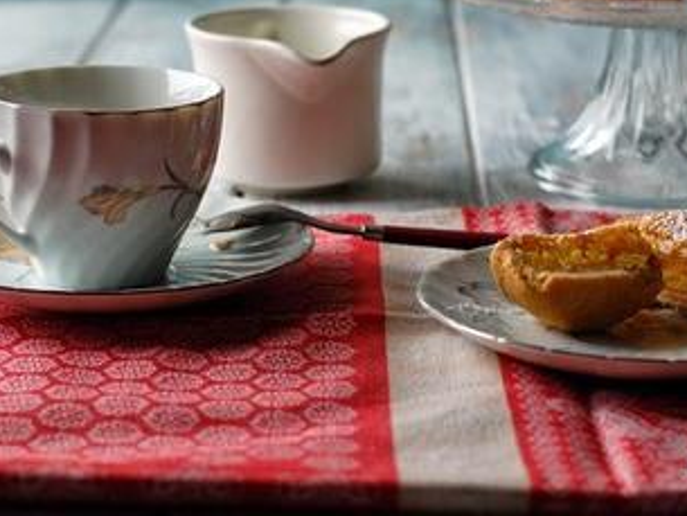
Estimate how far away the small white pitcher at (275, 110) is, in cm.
115.8
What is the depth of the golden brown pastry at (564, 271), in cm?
91.1
